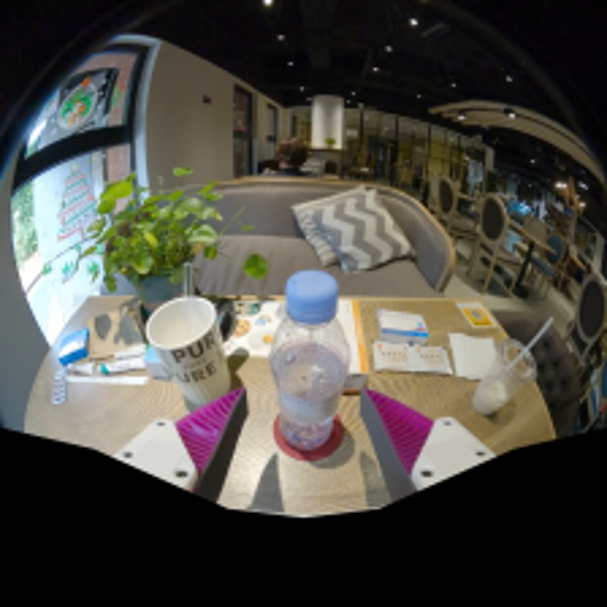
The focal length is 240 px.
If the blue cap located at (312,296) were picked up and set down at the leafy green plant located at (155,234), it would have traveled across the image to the left.
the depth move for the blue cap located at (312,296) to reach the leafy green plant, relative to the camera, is farther
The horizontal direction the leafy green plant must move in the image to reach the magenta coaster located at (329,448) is right.
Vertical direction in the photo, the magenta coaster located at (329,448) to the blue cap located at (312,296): up.
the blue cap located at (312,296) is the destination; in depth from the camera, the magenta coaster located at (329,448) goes closer
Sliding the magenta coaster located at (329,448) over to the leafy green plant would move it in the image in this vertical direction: up.
